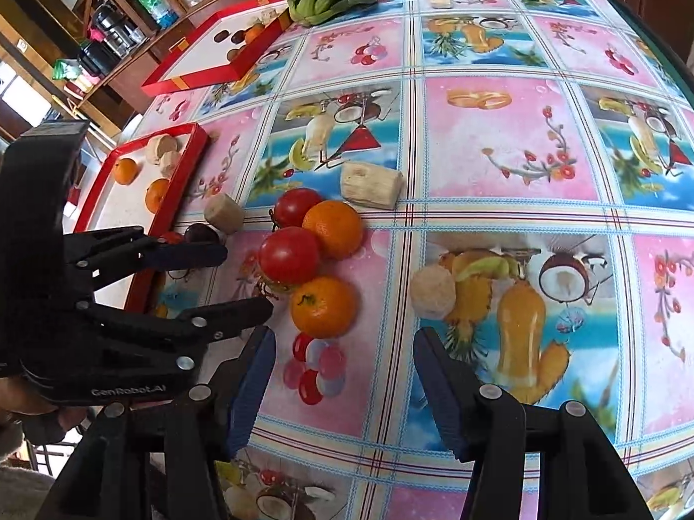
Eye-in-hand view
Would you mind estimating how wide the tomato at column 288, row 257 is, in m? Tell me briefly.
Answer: roughly 0.033 m
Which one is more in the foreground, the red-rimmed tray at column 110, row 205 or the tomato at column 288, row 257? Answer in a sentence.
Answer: I'd say the tomato.
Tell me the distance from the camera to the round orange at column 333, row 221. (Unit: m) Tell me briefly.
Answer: Around 0.175 m.
